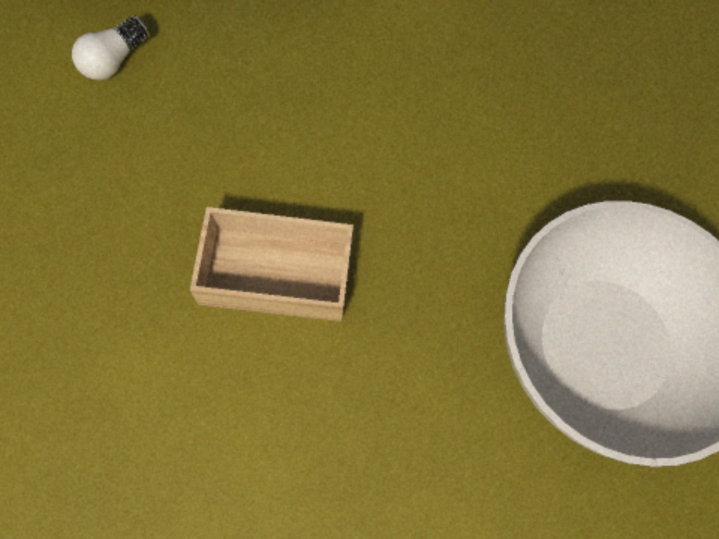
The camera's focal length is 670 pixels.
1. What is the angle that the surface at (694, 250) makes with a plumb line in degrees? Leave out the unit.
19
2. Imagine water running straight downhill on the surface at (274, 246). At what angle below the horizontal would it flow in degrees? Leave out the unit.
0
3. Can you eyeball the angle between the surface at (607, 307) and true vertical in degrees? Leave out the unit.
90
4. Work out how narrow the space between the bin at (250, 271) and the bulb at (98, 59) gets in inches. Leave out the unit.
4
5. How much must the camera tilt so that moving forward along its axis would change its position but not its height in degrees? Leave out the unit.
71
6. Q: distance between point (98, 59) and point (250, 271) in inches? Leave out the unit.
5
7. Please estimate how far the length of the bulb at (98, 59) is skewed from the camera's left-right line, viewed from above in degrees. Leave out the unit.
44
